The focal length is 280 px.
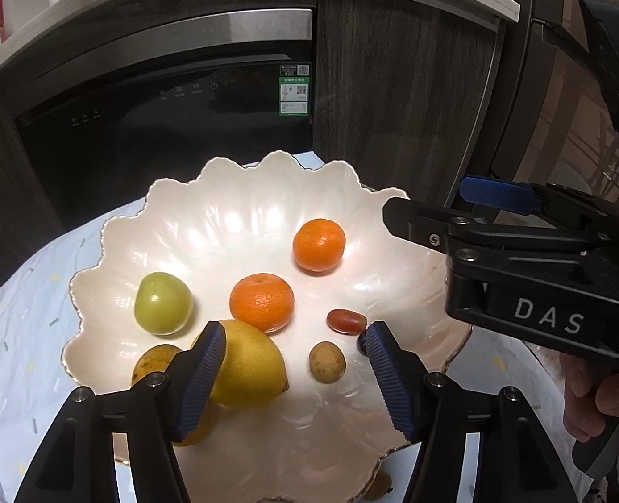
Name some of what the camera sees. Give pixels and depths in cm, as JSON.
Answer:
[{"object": "small red fruit", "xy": [347, 321], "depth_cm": 19.6}, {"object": "small brown fruit", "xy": [326, 362], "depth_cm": 16.6}, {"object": "green fruit", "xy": [163, 303], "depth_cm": 17.0}, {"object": "white scalloped bowl", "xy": [227, 166], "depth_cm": 25.3}, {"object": "lemon", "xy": [250, 369], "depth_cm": 13.8}]

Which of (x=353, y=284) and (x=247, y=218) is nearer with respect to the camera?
(x=353, y=284)

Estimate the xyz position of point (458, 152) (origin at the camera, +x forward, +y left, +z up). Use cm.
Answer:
(46.5, -29.9, 19.6)

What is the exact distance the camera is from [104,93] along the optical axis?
0.963 ft

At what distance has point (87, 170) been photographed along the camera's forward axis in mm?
386

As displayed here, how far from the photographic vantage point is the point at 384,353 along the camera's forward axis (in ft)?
0.310

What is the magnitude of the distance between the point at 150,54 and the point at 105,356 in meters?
0.394

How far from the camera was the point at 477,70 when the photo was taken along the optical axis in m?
0.332

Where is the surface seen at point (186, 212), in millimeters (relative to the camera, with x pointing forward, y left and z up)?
(238, 115, 37)

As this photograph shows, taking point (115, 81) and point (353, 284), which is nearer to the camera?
point (353, 284)

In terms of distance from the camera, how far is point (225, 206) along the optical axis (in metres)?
0.255

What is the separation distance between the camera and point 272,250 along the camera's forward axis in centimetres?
25.8

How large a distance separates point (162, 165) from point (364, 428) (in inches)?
19.10

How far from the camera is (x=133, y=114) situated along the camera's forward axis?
1.106ft

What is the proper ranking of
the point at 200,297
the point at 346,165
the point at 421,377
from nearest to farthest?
the point at 421,377 < the point at 200,297 < the point at 346,165

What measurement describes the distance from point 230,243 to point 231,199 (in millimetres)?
44

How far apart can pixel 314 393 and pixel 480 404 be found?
13.0 cm

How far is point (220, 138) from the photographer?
40.6 centimetres
